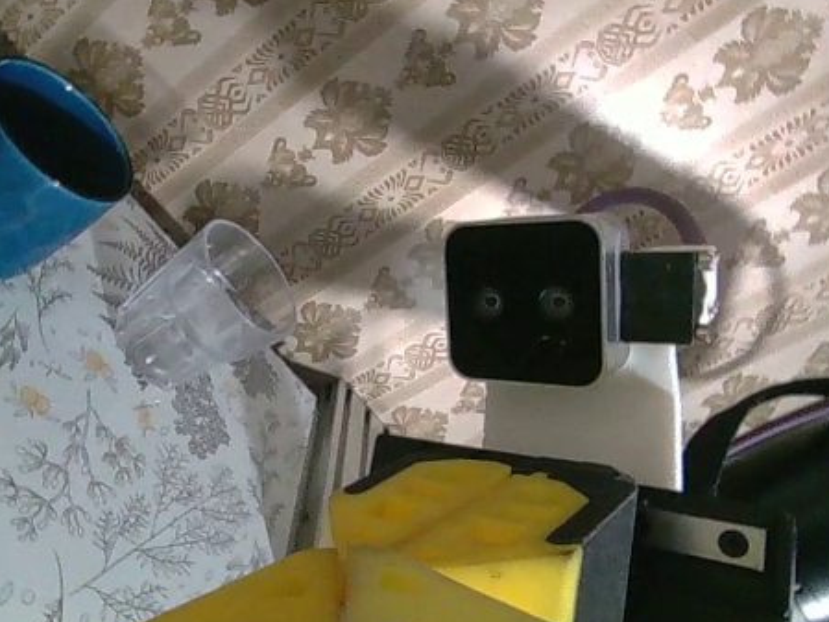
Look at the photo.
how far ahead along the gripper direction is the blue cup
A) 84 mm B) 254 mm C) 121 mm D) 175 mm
B
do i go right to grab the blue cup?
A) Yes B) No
B
